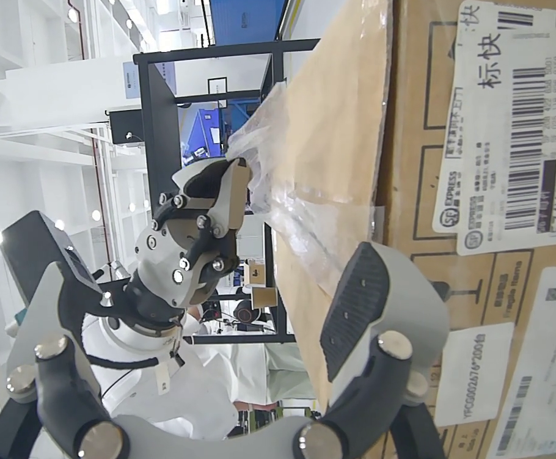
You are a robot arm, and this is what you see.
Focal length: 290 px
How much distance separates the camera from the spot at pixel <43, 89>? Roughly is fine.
I'd estimate 2.87 meters.
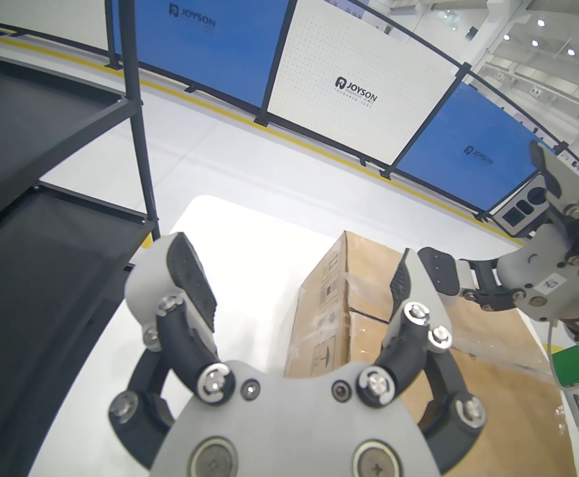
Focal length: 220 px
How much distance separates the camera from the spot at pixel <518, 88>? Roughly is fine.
I'd estimate 2.54 meters.
